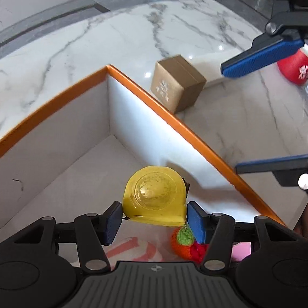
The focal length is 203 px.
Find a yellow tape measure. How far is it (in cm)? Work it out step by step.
Pixel: (156, 195)
Endpoints: (124, 192), (186, 198)
Size in the image = √((186 - 124)² + (198 - 192)²) = 62 px
Real size ≈ 4.7 cm
Depth = focal length · real size / size in the image = 203 · 4.7 / 62 = 15.4 cm
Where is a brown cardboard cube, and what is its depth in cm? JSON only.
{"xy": [178, 84], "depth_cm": 23.7}
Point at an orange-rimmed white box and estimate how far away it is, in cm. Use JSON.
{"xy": [178, 123], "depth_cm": 14.0}
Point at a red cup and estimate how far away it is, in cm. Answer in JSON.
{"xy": [297, 65], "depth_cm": 33.9}
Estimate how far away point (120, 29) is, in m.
0.36
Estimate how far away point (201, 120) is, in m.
0.29
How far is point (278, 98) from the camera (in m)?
0.35
